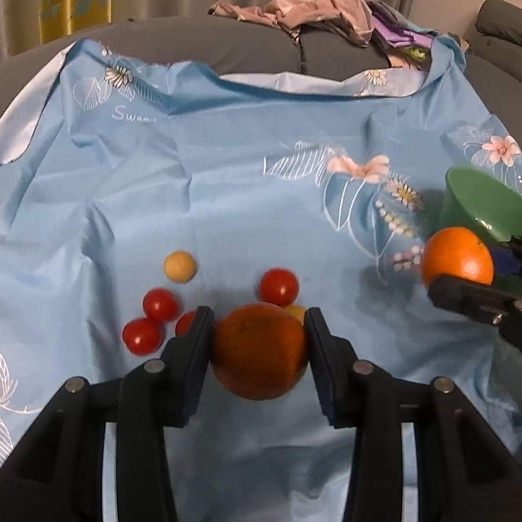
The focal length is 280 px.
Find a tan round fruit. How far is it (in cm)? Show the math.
Pixel: (180, 266)
Endpoints: (170, 253), (189, 280)
Span in pixels = sqrt((189 - 170)^2 + (280 - 253)^2) = 33 px
Physical span: about 2.6 cm
Depth = focal length * physical span / span in pixels = 280 * 2.6 / 33 = 22.1 cm
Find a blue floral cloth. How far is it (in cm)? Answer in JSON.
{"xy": [216, 203], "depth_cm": 28.0}
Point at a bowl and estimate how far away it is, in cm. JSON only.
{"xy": [491, 212], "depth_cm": 29.8}
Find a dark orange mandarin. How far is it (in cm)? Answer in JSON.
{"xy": [259, 352], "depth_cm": 9.3}
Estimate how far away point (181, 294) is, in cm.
21.2
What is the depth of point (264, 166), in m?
0.30
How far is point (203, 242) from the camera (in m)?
0.25
